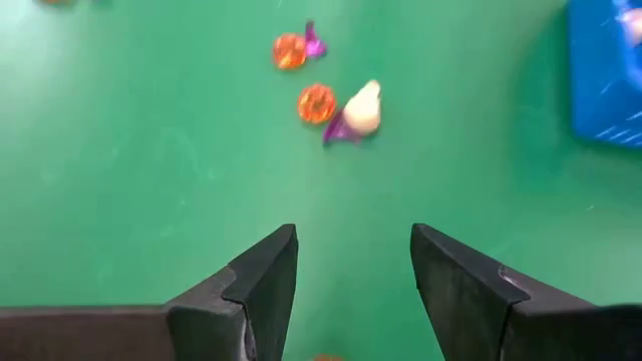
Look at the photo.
In the gripper's frame, the orange pumpkin near x=317, y=100's up/down displacement from the approach line is 3.4 cm up.
The lateral offset of the orange pumpkin near x=317, y=100 from the gripper fingertips is 1.5 cm left.
Seen from the camera, the orange pumpkin near x=317, y=100 lies at a depth of 20.3 cm.
